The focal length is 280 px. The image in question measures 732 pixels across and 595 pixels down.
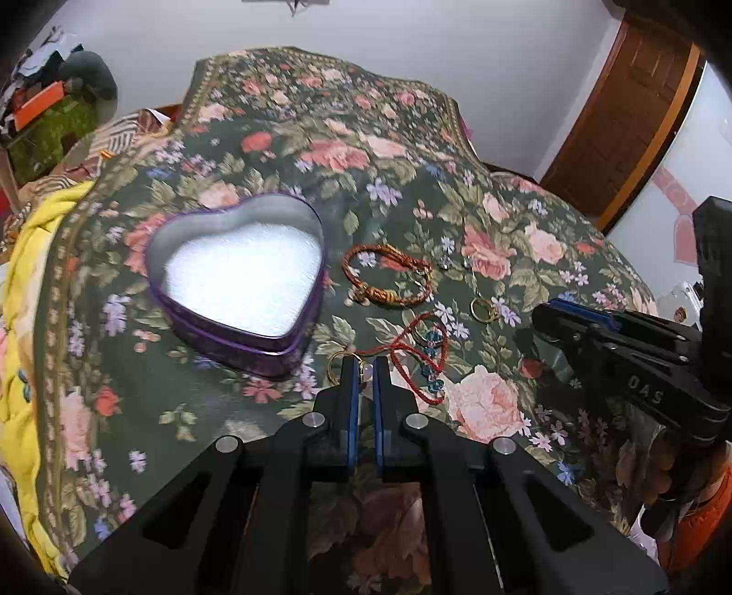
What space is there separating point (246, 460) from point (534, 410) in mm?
161

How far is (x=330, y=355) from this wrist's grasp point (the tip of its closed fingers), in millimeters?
21

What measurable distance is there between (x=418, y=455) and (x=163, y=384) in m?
0.111

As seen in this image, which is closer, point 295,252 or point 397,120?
point 295,252

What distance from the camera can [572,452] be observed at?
115 mm

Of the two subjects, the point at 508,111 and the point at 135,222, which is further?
the point at 508,111

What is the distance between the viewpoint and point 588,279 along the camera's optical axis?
191mm

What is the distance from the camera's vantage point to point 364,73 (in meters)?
0.581

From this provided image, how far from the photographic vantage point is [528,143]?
1.645 metres

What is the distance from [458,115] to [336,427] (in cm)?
91.0

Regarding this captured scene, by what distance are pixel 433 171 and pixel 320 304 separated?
0.178m

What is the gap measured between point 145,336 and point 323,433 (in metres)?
0.108

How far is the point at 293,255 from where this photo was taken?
138 mm

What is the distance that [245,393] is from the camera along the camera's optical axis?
110 millimetres

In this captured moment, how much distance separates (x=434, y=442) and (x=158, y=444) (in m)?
0.112

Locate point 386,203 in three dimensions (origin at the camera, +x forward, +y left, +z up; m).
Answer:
(0.213, -0.015, 0.072)

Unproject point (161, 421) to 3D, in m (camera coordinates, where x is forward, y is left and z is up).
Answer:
(0.088, 0.089, -0.055)

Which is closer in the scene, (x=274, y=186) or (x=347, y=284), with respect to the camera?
(x=347, y=284)

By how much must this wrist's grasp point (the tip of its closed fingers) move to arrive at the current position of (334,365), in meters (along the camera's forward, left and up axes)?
(0.006, 0.016, 0.000)

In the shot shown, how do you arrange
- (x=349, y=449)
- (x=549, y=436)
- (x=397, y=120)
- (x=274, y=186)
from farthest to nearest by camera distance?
(x=397, y=120) → (x=274, y=186) → (x=549, y=436) → (x=349, y=449)

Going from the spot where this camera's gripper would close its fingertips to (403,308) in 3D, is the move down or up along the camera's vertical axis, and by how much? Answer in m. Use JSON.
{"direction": "up", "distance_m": 0.027}

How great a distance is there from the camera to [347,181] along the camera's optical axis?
0.209m

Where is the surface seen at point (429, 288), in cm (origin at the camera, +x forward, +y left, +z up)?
(18.2, -4.1, 0.4)

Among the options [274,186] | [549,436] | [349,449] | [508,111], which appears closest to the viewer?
[349,449]

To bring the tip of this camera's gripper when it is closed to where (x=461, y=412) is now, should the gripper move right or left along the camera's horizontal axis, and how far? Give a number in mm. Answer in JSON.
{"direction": "right", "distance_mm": 50}

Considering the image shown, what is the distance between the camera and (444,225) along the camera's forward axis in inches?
8.97

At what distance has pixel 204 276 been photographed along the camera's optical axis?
0.122 m
